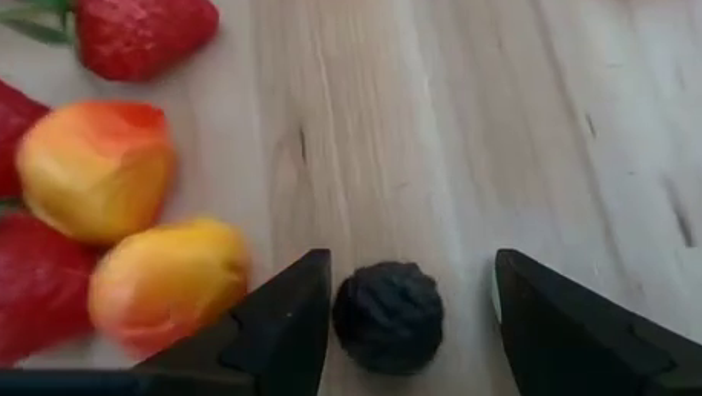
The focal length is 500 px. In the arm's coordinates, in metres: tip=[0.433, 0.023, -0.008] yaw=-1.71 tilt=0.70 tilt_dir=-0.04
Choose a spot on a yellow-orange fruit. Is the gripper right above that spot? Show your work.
Yellow-orange fruit: at (95, 158)
Going straight down, the gripper lands at: (415, 268)
Gap right in the picture ~ -0.063 m
Gap up in the picture ~ 0.018 m
Picture right, in the arm's axes = (cos(yaw), sin(yaw)) = (cos(-1.71), sin(-1.71)) = (-0.139, -0.990)
Picture up, in the arm's axes = (-sin(yaw), cos(yaw)) = (0.990, -0.139)
Move = gap right * picture right + gap up * picture up = -0.063 * (-0.139, -0.990) + 0.018 * (0.990, -0.139) = (0.027, 0.060) m
New position = tip + move = (0.433, 0.023) + (0.027, 0.060) = (0.460, 0.083) m
Length of the move = sqrt(0.027**2 + 0.060**2) = 0.066 m
Lined up (within 0.02 m)? 0.066 >= 0.02, so no
